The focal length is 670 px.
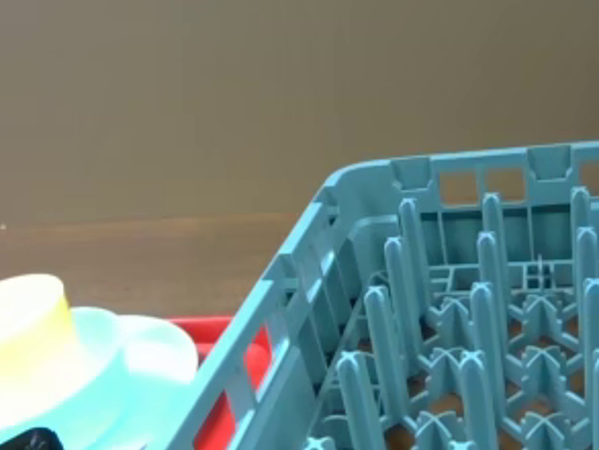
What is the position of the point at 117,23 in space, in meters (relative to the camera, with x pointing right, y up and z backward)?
(-0.174, 0.197, -0.673)

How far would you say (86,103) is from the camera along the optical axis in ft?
2.370

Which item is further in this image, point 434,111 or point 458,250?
point 434,111

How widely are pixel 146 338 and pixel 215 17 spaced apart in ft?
1.056

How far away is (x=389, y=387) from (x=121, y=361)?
0.513ft

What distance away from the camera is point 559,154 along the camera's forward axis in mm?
428

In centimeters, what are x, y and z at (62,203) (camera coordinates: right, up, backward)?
(-26.3, 2.5, -78.8)

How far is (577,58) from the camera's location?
0.550m

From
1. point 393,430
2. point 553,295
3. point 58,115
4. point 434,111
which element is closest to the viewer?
point 393,430

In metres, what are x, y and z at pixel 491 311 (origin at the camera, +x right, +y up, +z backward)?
(0.107, -0.048, -0.356)

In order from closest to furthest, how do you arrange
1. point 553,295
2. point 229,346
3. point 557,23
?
point 229,346 < point 553,295 < point 557,23

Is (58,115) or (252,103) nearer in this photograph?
(252,103)

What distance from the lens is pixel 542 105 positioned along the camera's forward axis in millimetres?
576

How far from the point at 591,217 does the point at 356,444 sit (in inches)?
9.36

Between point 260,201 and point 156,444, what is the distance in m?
0.471

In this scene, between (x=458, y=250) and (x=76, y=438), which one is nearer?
(x=76, y=438)

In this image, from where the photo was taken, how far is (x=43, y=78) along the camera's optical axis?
2.380 feet

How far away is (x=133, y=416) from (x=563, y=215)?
300mm

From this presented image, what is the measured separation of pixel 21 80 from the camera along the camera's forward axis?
0.735m

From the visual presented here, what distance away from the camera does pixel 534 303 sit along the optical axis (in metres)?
0.403

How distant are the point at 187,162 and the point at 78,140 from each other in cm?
12.4

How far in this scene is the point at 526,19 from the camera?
1.807ft

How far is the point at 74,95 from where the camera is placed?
723mm
